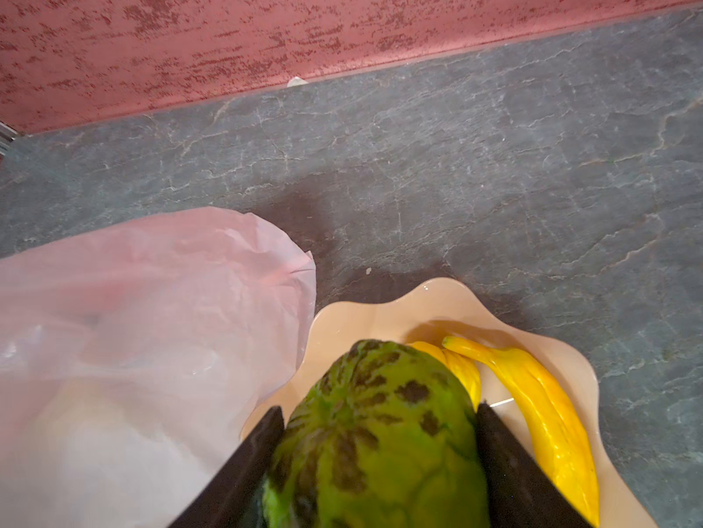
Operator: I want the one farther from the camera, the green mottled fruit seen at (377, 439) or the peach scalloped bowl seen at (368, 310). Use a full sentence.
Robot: Out of the green mottled fruit seen at (377, 439) and the peach scalloped bowl seen at (368, 310), the one further from the camera is the peach scalloped bowl.
